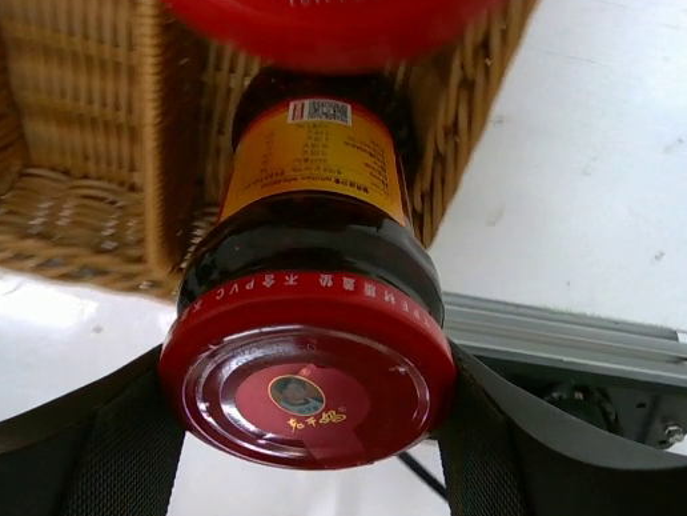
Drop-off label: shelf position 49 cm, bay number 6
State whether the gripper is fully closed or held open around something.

Held open around a jar

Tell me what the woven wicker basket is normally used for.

Holding or carrying items

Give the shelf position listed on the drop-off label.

49 cm

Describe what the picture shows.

A gripper's two dark fingers hold a dark jar with a red lid and an orange label, with a wicker basket behind it and another red object at the top edge.

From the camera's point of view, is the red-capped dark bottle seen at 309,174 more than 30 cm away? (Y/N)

N

